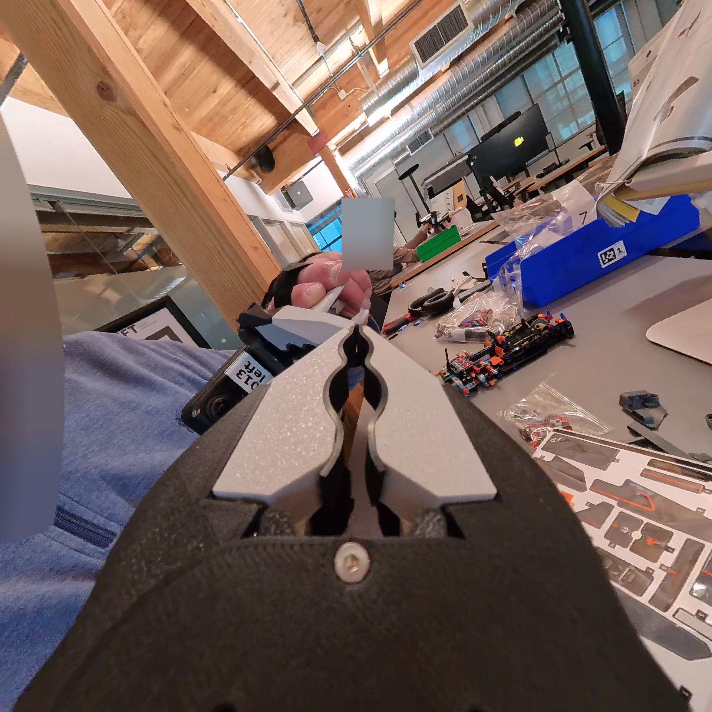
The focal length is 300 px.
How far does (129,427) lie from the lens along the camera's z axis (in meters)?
0.28

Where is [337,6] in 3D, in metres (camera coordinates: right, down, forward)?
(-0.201, -3.823, 3.268)

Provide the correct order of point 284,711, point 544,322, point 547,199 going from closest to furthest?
point 284,711 → point 544,322 → point 547,199

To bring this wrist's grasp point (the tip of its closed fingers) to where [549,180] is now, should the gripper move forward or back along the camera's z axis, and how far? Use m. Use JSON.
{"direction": "forward", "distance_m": 3.322}

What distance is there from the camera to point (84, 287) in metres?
2.25

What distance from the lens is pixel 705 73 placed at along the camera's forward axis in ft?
0.74

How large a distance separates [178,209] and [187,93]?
3630mm

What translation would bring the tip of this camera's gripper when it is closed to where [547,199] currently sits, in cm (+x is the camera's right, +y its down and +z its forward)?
(34.6, -26.8, 38.7)

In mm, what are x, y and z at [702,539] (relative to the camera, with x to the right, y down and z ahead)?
(202, 107, 174)

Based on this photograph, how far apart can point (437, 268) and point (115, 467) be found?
5.726ft

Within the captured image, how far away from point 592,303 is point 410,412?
553 mm

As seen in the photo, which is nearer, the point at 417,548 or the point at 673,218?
the point at 417,548

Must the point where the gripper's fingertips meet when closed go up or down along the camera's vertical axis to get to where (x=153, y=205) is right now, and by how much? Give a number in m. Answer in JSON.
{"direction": "up", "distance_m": 0.374}

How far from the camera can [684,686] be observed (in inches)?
5.44

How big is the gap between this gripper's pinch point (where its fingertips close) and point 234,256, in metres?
0.76

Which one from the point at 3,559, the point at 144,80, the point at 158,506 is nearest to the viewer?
the point at 158,506

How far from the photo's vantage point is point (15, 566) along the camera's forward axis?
176 millimetres

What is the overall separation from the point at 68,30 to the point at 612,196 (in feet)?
3.67

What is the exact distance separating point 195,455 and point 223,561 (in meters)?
0.03

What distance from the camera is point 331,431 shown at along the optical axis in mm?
78

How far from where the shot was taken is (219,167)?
155.02 inches

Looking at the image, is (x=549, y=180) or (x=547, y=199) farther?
(x=549, y=180)

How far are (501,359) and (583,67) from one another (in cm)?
96.0

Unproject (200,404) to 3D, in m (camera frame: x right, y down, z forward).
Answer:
(-0.123, 0.038, 0.236)

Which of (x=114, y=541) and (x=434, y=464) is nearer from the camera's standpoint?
(x=434, y=464)

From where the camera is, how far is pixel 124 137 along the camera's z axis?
72.2cm

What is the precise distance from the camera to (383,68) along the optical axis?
4136mm
